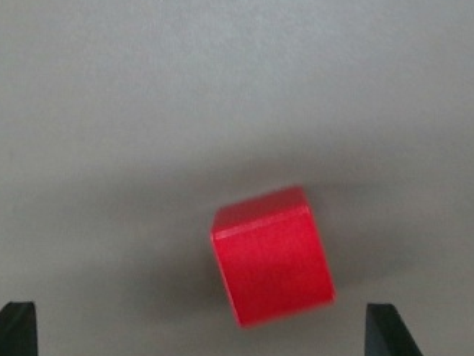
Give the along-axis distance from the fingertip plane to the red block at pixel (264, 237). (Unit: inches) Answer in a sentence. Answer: Along where the gripper points, the separation between its tips and the red block at pixel (264, 237) is 3.8 inches.
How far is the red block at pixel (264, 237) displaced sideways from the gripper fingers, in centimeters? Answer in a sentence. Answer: To be in line with the red block at pixel (264, 237), the fingertips should slide 2.2 centimeters right.
